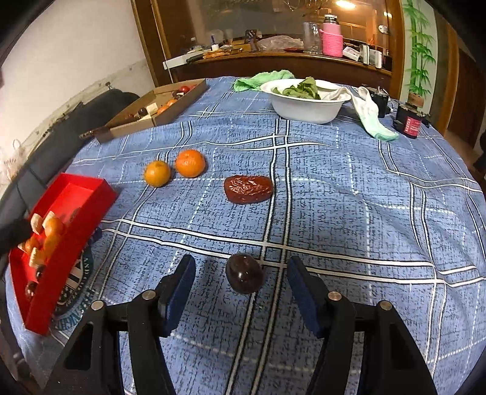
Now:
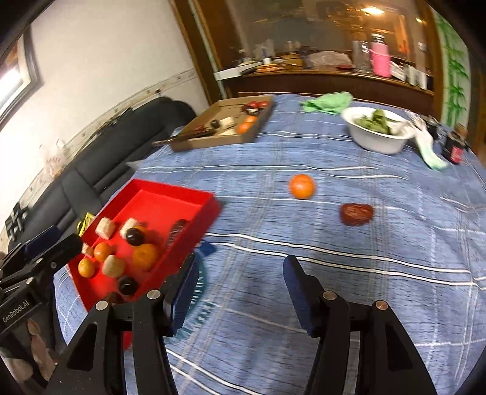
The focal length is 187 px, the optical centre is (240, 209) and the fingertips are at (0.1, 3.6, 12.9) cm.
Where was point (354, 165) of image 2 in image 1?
[264, 135]
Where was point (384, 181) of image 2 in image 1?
[299, 150]
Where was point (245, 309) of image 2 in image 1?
[114, 297]
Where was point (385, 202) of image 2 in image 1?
[293, 173]
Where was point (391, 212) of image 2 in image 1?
[301, 184]
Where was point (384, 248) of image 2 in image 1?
[284, 232]
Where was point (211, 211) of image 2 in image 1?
[105, 198]
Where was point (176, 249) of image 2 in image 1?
[68, 237]
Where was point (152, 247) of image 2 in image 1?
[55, 236]
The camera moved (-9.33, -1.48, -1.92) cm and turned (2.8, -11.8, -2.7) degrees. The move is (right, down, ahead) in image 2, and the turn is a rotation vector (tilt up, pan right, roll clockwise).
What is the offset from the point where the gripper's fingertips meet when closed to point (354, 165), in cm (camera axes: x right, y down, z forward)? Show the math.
Same point in image 1: (264, 135)
Lens distortion: too large to triangulate
Depth by eye ≈ 24.5 cm
Right of the camera ≈ 17.7 cm
Down from the camera ≈ -6.9 cm
Offset = (right, down, depth) − fingertips = (17.7, -6.9, 24.5) − (0.1, 3.6, 12.9) = (17.6, -10.5, 11.6) cm
Between the fingers? no
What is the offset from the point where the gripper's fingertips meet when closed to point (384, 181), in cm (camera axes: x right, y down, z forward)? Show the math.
Same point in image 1: (299, 150)
Lens distortion: too large to triangulate
Depth by eye ≈ 20.4 cm
Right of the camera ≈ 20.5 cm
Down from the camera ≈ -3.9 cm
Offset = (right, down, depth) − fingertips = (20.5, -3.9, 20.4) − (0.1, 3.6, 12.9) = (20.4, -7.5, 7.5) cm
Between the fingers? no
